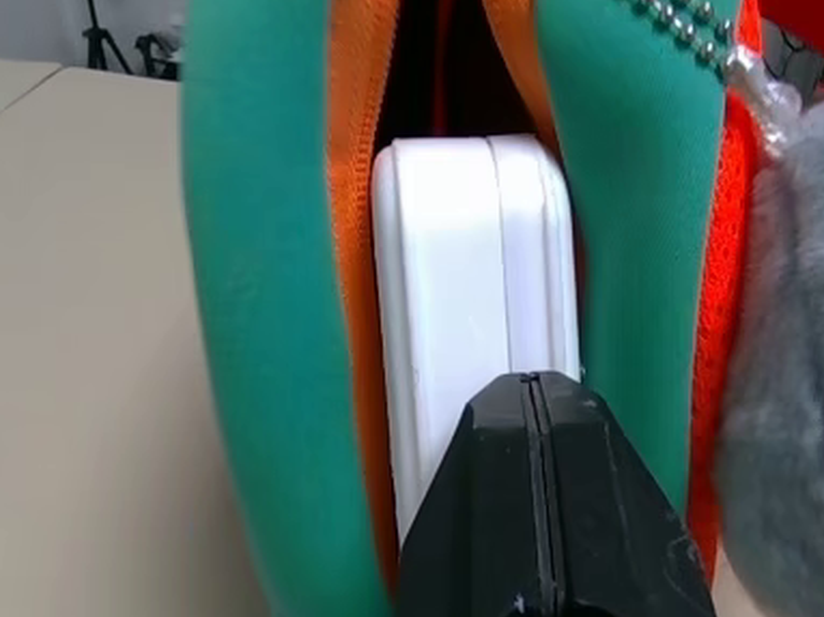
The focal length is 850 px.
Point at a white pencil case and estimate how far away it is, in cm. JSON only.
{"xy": [470, 293], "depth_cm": 11.8}
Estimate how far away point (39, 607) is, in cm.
27.8
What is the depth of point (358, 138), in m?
0.129
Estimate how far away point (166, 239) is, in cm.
46.2
